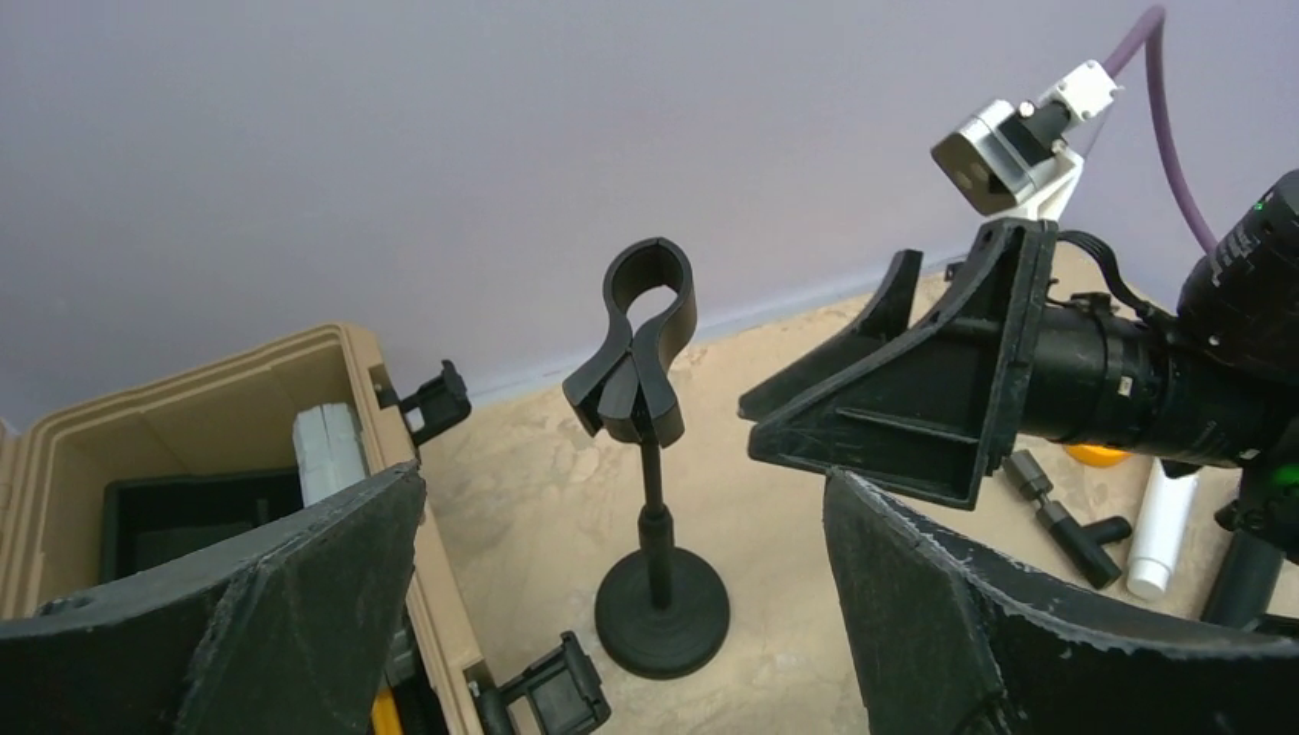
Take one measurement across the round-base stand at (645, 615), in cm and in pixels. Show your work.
Real size ≈ 10.7 cm
Edges: (595, 620), (727, 609)
Apparent size = √((727 − 595)² + (620 − 609)²) = 132 px
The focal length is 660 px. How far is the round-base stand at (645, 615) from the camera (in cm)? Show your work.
Depth = focal length × real size / apparent size = 660 × 10.7 / 132 = 53.5 cm
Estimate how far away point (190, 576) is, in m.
0.08
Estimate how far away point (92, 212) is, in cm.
48.0
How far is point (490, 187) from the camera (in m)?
0.58
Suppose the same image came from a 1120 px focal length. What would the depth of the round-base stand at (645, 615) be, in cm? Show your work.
Depth = focal length × real size / apparent size = 1120 × 10.7 / 132 = 90.8 cm
